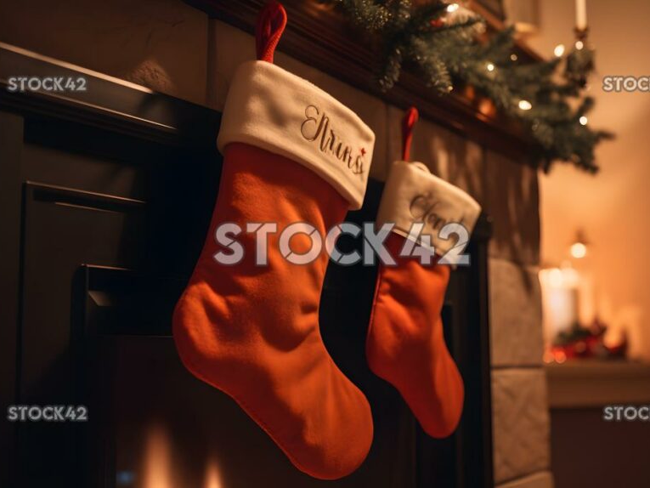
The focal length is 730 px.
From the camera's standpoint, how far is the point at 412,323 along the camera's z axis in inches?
45.6

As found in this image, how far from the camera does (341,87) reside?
1193 mm

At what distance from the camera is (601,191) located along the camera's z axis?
3076 mm

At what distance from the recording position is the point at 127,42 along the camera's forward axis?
34.3 inches

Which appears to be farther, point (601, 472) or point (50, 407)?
point (601, 472)

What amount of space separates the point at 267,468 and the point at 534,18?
1.49 metres

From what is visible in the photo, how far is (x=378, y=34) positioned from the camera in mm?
1137

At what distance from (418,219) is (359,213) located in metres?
0.10

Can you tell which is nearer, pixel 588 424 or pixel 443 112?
pixel 443 112

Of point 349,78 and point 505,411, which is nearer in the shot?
point 349,78

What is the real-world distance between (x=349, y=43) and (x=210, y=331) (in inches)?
21.5

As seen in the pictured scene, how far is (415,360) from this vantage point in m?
1.16

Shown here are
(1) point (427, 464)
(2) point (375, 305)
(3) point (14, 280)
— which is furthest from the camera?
(1) point (427, 464)

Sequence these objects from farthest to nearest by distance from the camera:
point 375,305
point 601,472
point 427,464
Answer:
point 601,472, point 427,464, point 375,305

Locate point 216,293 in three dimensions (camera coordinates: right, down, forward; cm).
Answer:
(-13, 6, 84)

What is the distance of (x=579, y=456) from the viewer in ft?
7.26

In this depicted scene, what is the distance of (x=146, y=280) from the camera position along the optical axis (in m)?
0.89

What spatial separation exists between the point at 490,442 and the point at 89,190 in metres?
0.97

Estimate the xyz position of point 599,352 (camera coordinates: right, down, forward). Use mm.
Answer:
(1041, 411, 2747)

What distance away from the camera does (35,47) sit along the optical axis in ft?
2.55

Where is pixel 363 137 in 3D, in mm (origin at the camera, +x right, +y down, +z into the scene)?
(54, -151, 1036)

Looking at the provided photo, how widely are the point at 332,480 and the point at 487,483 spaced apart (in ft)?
1.42

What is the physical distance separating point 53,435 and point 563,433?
1.80 m
